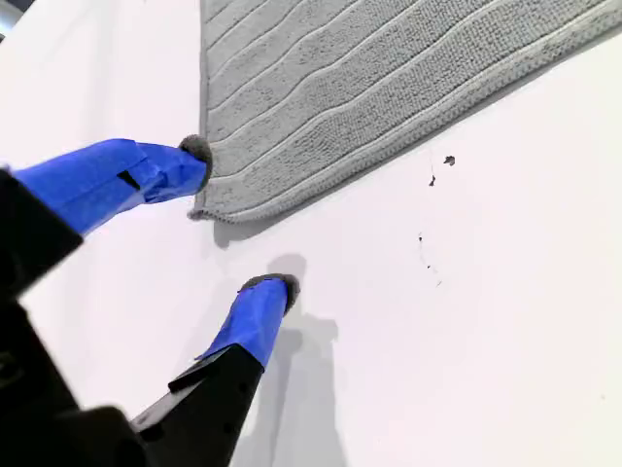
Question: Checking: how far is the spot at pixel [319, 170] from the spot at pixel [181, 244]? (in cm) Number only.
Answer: 8.5

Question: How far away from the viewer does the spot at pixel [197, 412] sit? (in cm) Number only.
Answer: 8.4

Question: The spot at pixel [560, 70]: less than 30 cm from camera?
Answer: Yes

